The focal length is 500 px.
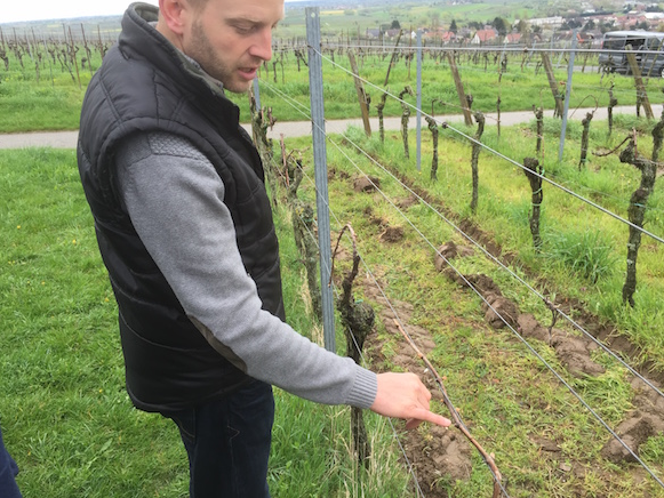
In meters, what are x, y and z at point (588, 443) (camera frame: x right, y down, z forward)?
(1.43, 1.09, 2.77)

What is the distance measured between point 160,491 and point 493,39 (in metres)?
37.2

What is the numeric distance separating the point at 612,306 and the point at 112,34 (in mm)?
56551

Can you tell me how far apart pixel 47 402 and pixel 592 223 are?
508 centimetres

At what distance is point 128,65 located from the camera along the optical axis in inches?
39.2

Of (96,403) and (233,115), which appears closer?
(233,115)

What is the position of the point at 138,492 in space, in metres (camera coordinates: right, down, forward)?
(-0.94, 1.18, 2.41)

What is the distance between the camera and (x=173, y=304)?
118 centimetres

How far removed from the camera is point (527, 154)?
7294 millimetres

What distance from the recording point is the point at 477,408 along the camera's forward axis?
302cm

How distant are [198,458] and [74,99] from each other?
47.0ft

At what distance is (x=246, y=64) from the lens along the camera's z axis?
1.06 metres

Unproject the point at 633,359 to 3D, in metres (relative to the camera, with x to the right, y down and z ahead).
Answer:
(2.02, 0.74, 3.33)

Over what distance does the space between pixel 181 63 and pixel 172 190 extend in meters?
0.28

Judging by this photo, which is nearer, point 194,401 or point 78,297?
point 194,401

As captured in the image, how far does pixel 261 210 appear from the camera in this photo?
1176 millimetres

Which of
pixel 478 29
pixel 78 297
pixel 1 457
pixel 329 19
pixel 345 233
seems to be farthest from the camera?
pixel 329 19

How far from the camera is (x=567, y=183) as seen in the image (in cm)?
631

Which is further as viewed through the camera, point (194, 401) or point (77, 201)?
point (77, 201)

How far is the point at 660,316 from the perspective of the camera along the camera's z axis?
3.41 meters

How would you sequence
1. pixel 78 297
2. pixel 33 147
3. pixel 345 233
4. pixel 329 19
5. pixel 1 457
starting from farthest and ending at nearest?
pixel 329 19, pixel 33 147, pixel 345 233, pixel 78 297, pixel 1 457

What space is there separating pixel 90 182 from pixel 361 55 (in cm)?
2112

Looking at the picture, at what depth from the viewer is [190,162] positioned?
2.93ft
